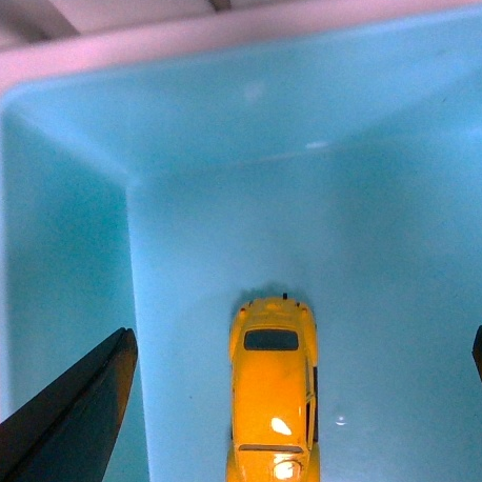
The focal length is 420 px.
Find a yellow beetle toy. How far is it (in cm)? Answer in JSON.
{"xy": [274, 396], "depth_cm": 19.2}
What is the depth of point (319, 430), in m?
0.227
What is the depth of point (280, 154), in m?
0.249
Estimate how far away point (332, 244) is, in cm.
24.2
